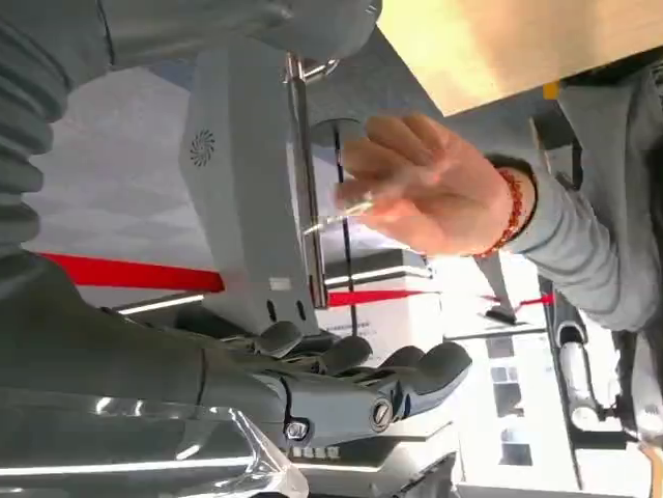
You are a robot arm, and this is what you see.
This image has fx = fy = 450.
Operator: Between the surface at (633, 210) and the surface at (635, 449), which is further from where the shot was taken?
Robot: surface at (635, 449)
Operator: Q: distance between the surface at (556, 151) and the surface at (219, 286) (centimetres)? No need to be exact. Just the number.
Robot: 231
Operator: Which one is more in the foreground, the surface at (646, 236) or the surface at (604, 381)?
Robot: surface at (646, 236)
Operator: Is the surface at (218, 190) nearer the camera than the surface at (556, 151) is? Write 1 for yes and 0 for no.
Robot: 1
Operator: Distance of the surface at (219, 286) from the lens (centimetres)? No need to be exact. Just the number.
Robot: 102
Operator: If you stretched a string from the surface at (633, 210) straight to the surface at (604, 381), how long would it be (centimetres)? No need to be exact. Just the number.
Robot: 136
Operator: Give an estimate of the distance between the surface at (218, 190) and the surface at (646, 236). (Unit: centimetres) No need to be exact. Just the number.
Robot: 84
